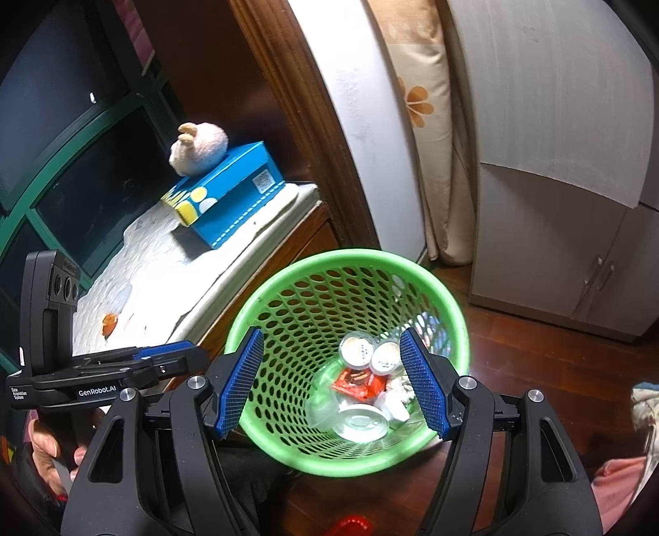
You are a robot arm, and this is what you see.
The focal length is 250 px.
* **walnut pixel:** walnut not found
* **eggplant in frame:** no
